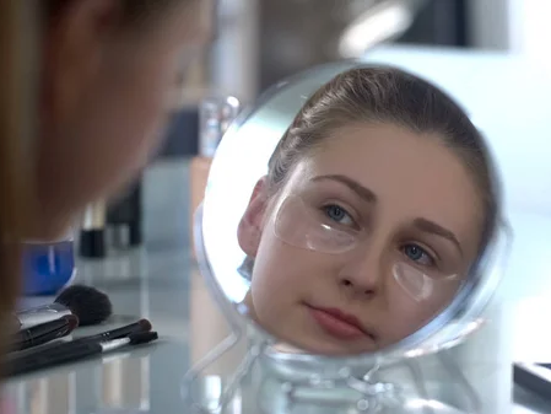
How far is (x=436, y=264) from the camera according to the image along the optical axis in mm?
605

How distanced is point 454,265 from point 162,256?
662 mm

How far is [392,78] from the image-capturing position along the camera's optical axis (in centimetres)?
64

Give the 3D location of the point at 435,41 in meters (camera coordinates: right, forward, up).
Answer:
(0.51, 2.87, 0.53)

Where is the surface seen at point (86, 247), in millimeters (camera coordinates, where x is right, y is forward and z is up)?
(-252, 1203, -54)

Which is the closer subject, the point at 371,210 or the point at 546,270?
the point at 371,210

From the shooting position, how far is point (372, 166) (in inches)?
23.9

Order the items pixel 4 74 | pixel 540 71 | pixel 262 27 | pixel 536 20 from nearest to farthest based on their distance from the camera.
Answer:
pixel 4 74 → pixel 540 71 → pixel 536 20 → pixel 262 27

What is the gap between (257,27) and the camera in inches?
130

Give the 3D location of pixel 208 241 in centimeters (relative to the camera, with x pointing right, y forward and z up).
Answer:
(-5, 67, -3)

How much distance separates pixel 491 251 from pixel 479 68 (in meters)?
1.00

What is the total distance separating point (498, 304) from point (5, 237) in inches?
27.0

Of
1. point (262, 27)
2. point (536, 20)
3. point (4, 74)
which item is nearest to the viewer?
point (4, 74)

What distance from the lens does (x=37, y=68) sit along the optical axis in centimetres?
30

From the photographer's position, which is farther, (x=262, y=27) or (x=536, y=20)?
(x=262, y=27)

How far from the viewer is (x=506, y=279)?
1.06 m

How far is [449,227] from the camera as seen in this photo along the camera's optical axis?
0.60 m

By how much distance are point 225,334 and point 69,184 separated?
377 millimetres

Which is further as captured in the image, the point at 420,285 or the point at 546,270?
the point at 546,270

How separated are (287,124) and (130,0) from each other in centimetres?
31

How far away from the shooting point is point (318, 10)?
3.37 m

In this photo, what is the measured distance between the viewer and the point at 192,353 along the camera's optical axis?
2.27ft

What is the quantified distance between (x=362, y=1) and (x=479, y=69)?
1.78 metres
